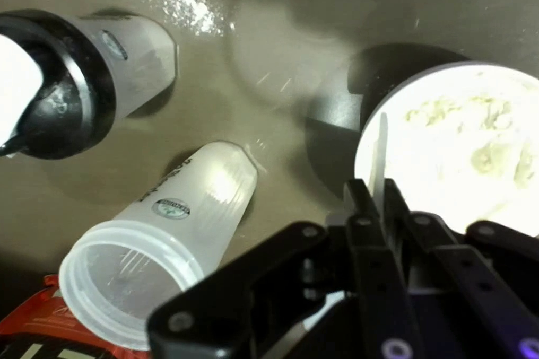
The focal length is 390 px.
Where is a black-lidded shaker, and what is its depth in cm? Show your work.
Position in the image: (69, 86)
Opposite edges: (69, 17), (69, 156)
Apparent size = 156 - 17 = 139 px
True size ≈ 8.8 cm
Distance = focal length × true size / apparent size = 390 × 8.8 / 139 = 24.7 cm
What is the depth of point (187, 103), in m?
0.385
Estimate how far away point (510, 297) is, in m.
0.084
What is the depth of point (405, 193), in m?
0.329
